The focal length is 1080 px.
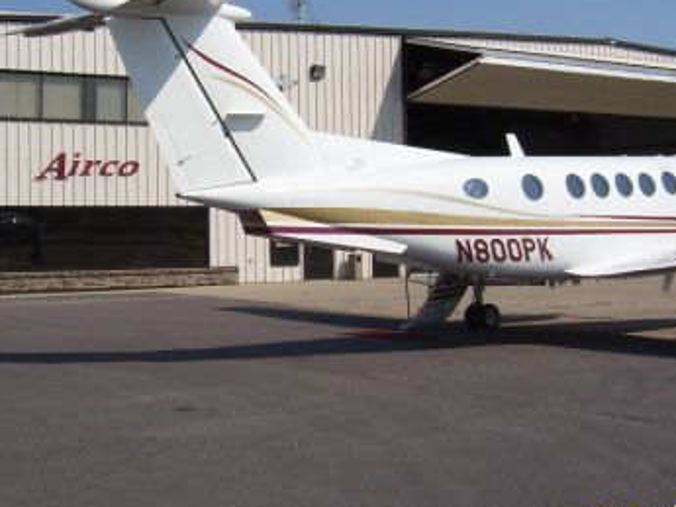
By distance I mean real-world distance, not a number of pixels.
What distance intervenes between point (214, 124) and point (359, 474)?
6.62 metres

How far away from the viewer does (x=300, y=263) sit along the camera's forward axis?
34.2 metres

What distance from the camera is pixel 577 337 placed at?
17258mm

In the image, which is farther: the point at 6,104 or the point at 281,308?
the point at 6,104

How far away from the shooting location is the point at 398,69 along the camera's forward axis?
116 feet

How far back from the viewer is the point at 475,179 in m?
15.4

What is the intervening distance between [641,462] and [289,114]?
7320mm

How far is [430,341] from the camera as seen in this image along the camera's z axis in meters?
16.8

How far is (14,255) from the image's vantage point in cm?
3019

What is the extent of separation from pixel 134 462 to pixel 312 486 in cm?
153

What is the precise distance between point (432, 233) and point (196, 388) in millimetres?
4513

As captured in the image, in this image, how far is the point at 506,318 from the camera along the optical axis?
20.6 m

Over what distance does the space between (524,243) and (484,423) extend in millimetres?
6565

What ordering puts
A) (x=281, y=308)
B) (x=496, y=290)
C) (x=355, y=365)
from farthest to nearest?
(x=496, y=290)
(x=281, y=308)
(x=355, y=365)

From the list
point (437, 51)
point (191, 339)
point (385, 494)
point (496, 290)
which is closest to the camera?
point (385, 494)

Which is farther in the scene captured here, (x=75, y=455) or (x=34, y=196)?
(x=34, y=196)

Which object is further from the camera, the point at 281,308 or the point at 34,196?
the point at 34,196

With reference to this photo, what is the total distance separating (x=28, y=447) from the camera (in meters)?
8.73

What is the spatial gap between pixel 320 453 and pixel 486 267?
7564 millimetres

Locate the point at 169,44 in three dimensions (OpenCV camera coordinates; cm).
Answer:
(-207, -257, 1309)

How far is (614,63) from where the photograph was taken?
1308 inches

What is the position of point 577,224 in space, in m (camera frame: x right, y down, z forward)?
(3.57, -0.45, 16.33)

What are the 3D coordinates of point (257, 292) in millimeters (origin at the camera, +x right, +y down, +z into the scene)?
(-2195, 1060, 29559)
